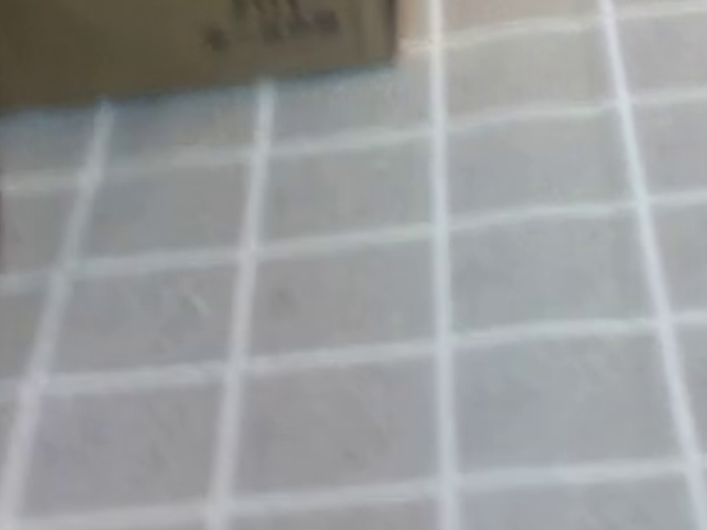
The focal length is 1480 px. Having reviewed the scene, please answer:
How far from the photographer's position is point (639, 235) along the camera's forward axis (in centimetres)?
34.5

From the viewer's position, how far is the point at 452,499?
300 mm

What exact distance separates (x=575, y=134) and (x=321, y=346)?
90 millimetres

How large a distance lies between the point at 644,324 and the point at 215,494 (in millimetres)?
99

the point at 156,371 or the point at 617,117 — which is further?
the point at 617,117

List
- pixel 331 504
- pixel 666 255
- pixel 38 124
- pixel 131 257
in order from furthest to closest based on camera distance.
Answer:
pixel 38 124 > pixel 131 257 > pixel 666 255 > pixel 331 504

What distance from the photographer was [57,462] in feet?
1.076

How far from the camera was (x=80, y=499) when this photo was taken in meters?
0.319

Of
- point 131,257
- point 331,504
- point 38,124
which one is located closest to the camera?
point 331,504

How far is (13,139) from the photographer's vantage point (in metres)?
0.421

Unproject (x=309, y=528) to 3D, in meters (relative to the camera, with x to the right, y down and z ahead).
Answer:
(-0.009, 0.053, 0.302)

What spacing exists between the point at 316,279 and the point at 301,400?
0.038 m

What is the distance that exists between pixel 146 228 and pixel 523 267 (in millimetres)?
100

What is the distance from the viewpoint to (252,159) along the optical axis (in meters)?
0.393

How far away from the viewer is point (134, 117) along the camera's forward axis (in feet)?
1.373

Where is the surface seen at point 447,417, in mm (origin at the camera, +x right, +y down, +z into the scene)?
(20, 32, 316)

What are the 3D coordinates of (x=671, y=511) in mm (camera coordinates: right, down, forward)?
(61, 47, 289)

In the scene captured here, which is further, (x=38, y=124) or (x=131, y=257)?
(x=38, y=124)

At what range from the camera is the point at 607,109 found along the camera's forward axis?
15.01 inches

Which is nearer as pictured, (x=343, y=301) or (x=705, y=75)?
(x=343, y=301)

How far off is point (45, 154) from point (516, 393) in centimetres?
16.5

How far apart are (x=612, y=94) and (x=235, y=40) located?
0.342 feet

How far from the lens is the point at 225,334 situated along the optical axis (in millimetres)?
347
